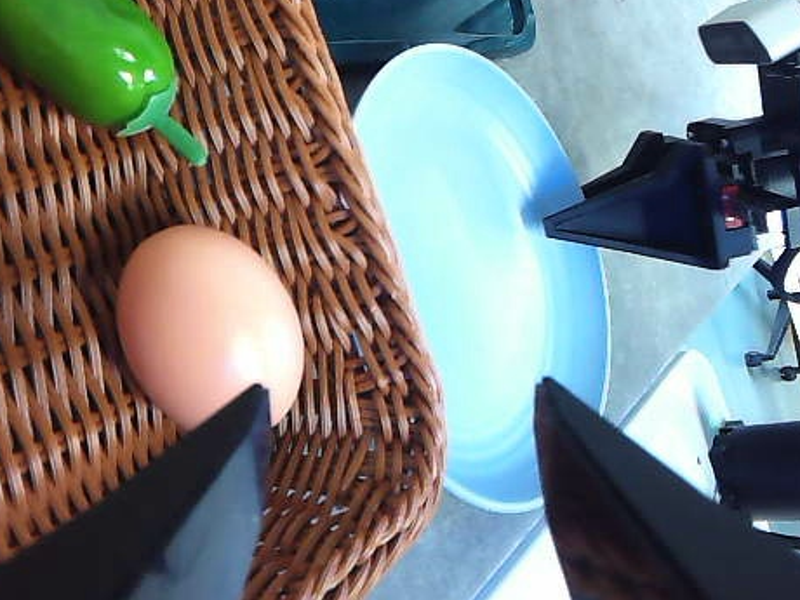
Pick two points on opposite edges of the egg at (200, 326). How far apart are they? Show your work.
Actual span ~ 4.7 cm
Edges: (119, 331), (300, 320)
Apparent span = sqrt((300 - 119)**2 + (331 - 320)**2) = 181 px
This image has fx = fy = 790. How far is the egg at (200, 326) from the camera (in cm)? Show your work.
Distance = focal length * actual span / apparent span = 790 * 4.7 / 181 = 20.5 cm
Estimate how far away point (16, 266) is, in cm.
20.4
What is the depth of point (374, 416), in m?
0.24
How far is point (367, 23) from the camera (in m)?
0.35
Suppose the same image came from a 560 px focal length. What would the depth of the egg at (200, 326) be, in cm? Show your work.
Distance = focal length * actual span / apparent span = 560 * 4.7 / 181 = 14.5 cm
